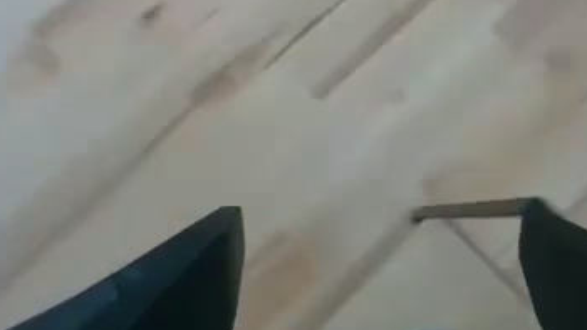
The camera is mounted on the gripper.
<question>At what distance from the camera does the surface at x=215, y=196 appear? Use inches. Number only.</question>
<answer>14.7</answer>
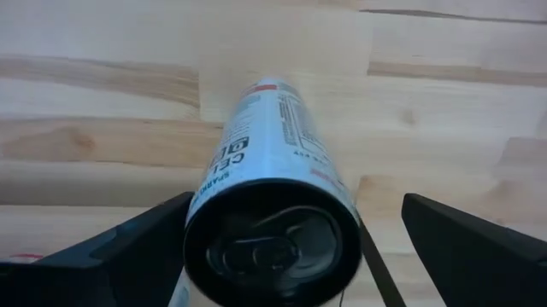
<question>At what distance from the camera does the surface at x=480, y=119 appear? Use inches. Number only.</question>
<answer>9.1</answer>
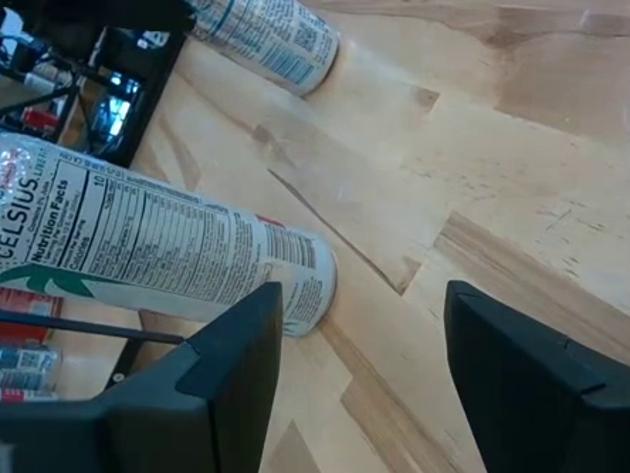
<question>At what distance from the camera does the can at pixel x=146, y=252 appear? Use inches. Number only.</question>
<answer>7.2</answer>
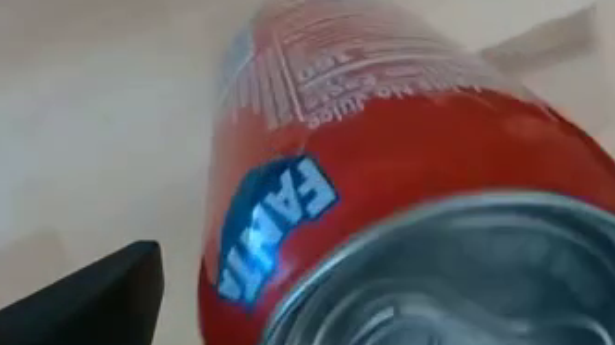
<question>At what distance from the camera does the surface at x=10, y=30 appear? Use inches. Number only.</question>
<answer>7.0</answer>
